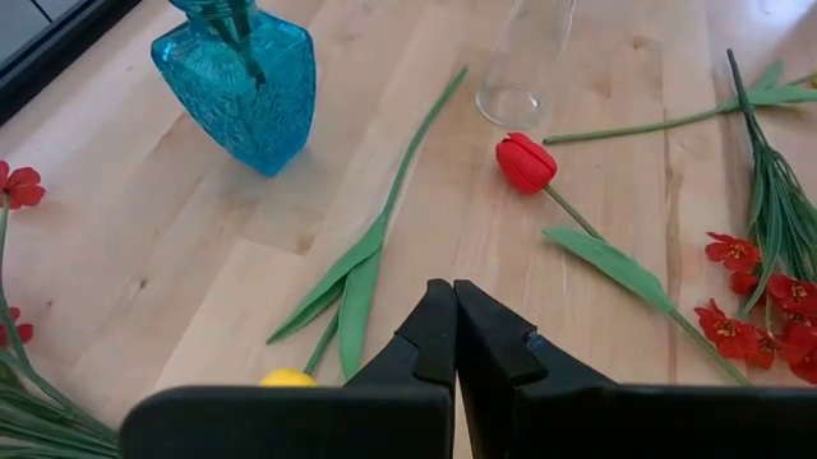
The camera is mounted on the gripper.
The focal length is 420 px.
Would the bloom @ <526, 161> make it through a 2cm-wide passage?
Answer:
Nope.
Find the distance between the bloom @ <526, 161> and the camera. Answer in a sentence.
Answer:
From where the picture was taken, the bloom @ <526, 161> is about 28.6cm away.
Can you tell how far the blue vase is from the camera? Answer in a sentence.
Answer:
The camera is separated from the blue vase by 22.4cm.
